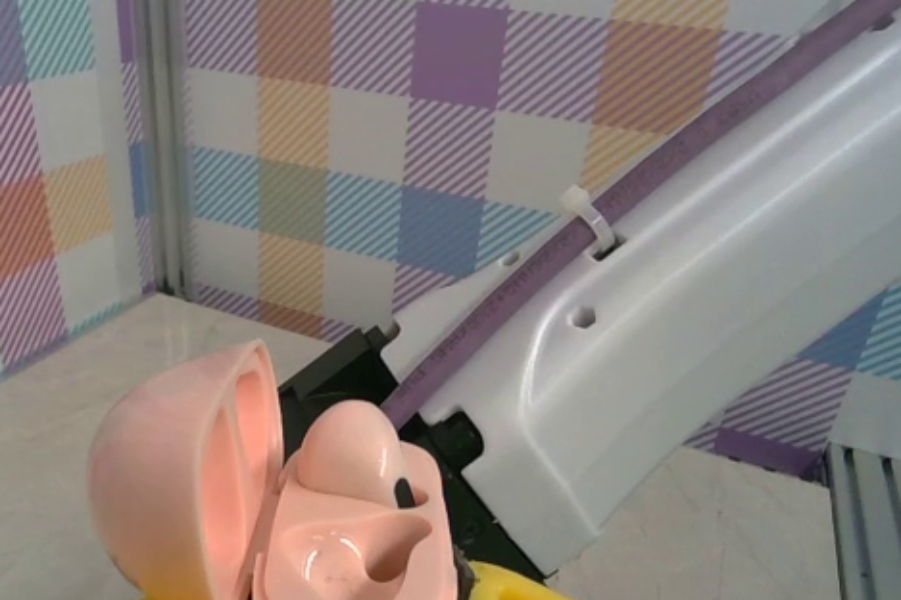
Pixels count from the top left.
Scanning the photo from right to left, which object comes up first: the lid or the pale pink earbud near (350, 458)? the pale pink earbud
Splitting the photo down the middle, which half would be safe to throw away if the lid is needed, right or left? right
